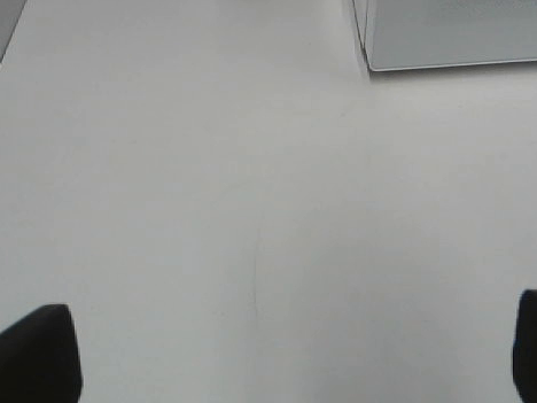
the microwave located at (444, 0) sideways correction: Right by 133 millimeters.
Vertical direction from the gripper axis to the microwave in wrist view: Up.
